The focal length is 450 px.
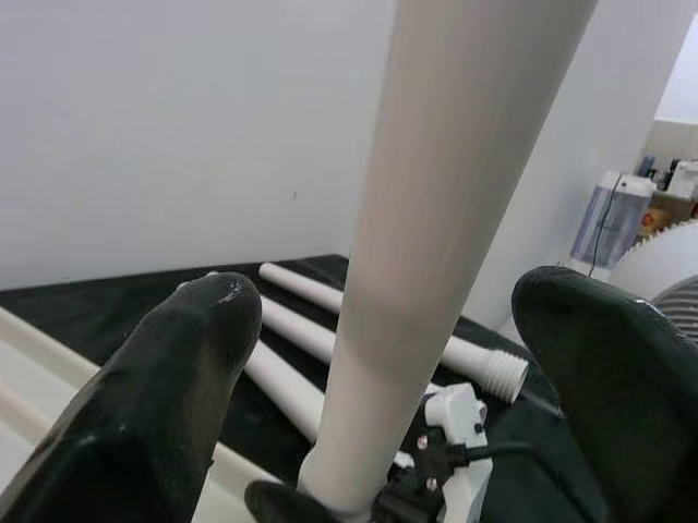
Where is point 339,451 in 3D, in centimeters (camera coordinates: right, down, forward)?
(-0.6, 8.4, 19.4)

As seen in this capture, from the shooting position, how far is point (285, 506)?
231 mm

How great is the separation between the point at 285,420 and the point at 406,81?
0.31 meters

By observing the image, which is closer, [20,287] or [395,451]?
[395,451]

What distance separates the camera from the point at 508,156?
0.11 m

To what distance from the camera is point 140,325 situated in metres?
0.07

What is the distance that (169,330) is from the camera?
2.67 inches

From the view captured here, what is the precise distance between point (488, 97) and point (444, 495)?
0.19 m

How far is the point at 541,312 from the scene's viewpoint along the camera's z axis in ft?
0.30

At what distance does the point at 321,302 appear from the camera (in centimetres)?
55.9

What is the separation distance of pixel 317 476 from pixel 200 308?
175 millimetres

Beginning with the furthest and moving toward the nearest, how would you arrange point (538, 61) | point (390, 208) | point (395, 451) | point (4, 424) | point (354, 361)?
point (4, 424), point (395, 451), point (354, 361), point (390, 208), point (538, 61)

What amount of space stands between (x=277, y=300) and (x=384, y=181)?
460 mm

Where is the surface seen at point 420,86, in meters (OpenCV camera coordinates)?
(0.016, -0.042, 0.106)

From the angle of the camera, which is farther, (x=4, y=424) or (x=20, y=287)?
(x=20, y=287)

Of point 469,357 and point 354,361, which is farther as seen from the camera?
point 469,357

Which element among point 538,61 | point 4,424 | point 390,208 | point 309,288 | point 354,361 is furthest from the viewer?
point 309,288

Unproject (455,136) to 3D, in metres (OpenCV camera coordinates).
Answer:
(0.025, -0.030, 0.109)

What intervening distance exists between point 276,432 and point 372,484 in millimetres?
151

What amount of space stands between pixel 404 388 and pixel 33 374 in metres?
0.31

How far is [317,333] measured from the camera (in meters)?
0.44

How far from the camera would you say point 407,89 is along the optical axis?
11.0cm

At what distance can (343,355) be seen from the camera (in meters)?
0.16
